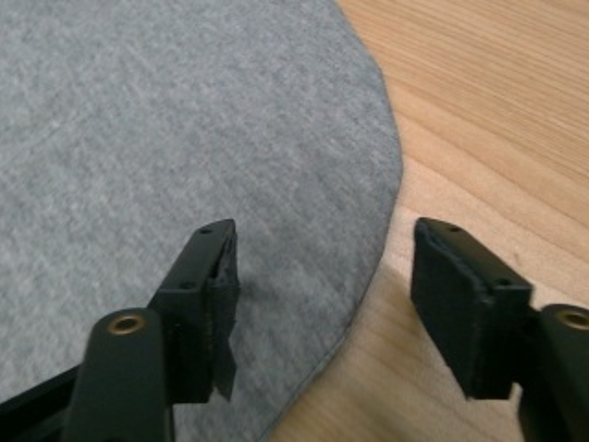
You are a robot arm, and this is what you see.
Depth of point (396, 341) from the viewer? (in meters)
Answer: Somewhere near 0.110 meters.
camera distance: point (278, 153) less than point (473, 118)?
Answer: yep
depth check: point (492, 39) beyond point (385, 227)?
Answer: yep
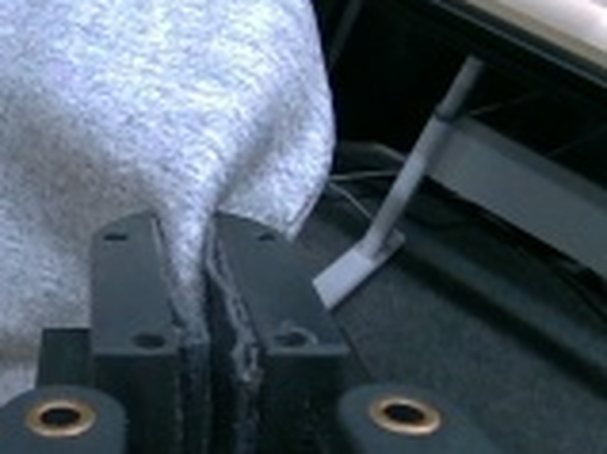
Depth of point (467, 192) from the viewer? (in meters)
Answer: Somewhere near 1.693 meters.
camera distance: point (589, 82) less than point (292, 402)?
Answer: nope
depth check: point (200, 116) beyond point (540, 349)?
Answer: nope
